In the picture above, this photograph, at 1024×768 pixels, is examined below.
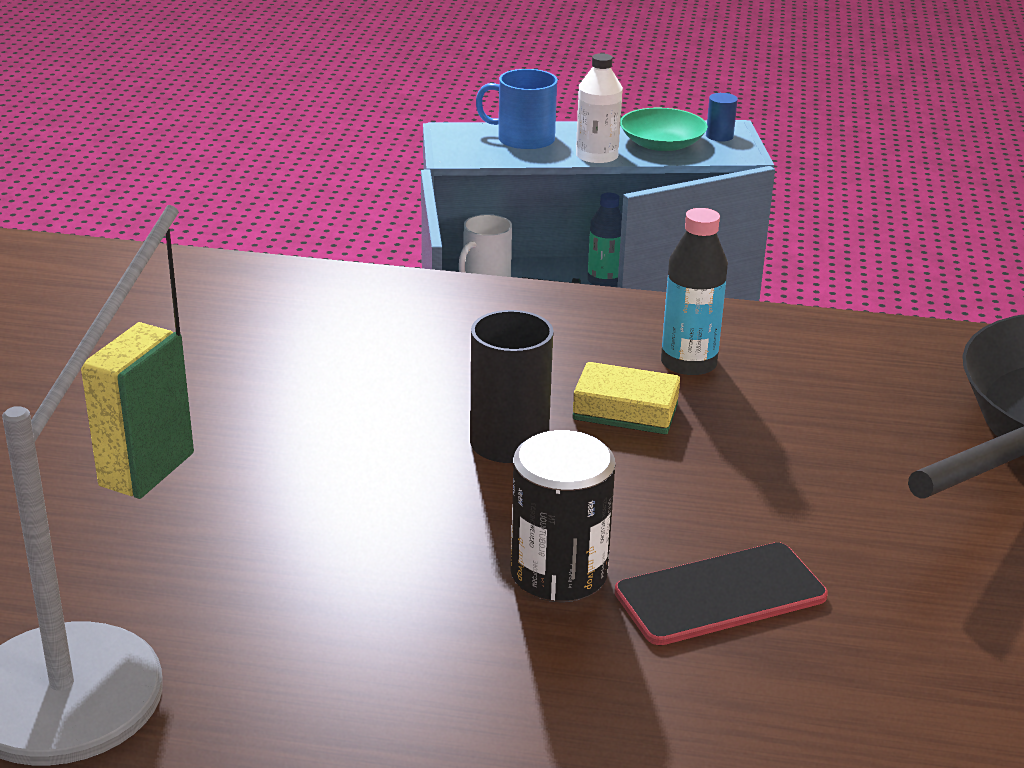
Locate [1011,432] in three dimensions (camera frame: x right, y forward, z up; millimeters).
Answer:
(412, 1293, -40)

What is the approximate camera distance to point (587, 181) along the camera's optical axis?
2.56 m

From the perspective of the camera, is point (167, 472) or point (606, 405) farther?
point (606, 405)

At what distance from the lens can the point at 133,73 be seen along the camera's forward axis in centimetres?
466.3

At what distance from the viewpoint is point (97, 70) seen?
4677 millimetres

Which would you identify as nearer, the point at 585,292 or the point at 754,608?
the point at 754,608

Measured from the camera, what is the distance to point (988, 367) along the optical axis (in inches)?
56.78

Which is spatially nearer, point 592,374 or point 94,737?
point 94,737

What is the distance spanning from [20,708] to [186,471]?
11.90 inches

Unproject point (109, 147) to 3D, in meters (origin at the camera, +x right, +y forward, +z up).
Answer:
(-1.076, 4.194, 0.632)

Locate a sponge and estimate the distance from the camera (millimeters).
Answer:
(138, 409), 1073 millimeters

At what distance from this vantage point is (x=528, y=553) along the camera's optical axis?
115.2 cm

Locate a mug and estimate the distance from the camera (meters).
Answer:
(509,382), 1.281 meters

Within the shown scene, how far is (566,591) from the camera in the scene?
3.801 feet

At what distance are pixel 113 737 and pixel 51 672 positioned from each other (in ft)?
0.21

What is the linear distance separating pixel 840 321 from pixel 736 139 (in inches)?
38.07

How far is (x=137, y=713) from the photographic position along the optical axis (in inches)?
40.97

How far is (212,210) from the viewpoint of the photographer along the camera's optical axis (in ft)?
12.73

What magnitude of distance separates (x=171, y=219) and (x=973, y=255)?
3031 millimetres
